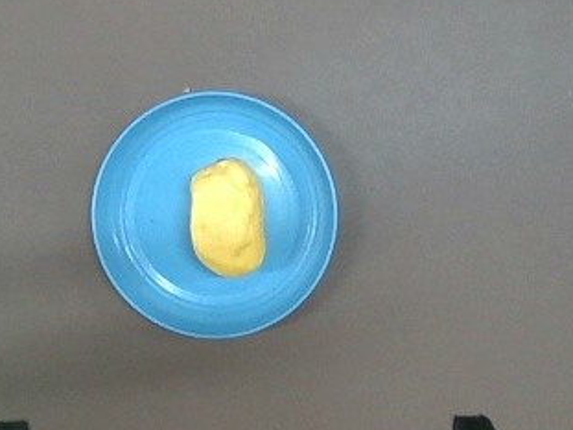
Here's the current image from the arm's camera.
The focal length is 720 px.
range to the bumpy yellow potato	22 inches
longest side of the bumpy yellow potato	3 inches
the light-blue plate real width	8 inches
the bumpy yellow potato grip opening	2 inches
